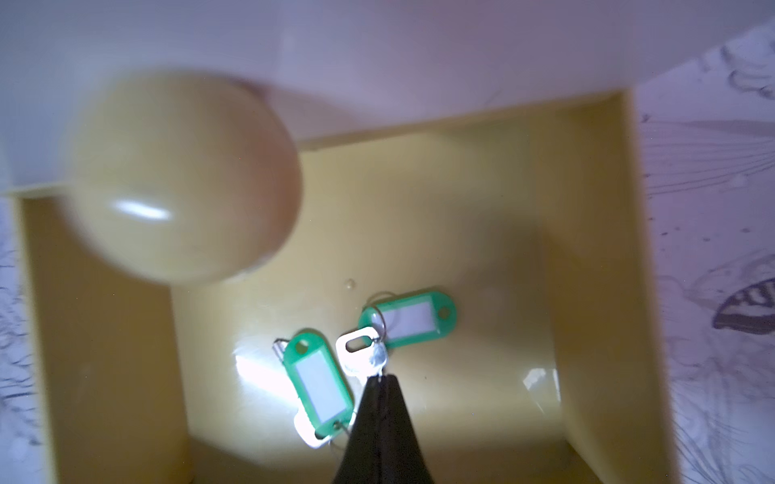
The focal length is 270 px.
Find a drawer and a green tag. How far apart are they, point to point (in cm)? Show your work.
Drawer: pixel (491, 209), depth ≈ 13.3 cm
Green tag: pixel (421, 318), depth ≈ 13.3 cm
Gap across the image ≈ 6.0 cm
Depth gap = 13.3 - 13.3 = 0.0 cm
Distance = sqrt(gap across the image^2 + depth gap^2) = sqrt(6.0^2 + 0.0^2) = 6.0 cm
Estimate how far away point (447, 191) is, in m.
0.133
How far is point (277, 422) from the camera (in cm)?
13.5
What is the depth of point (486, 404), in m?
0.134
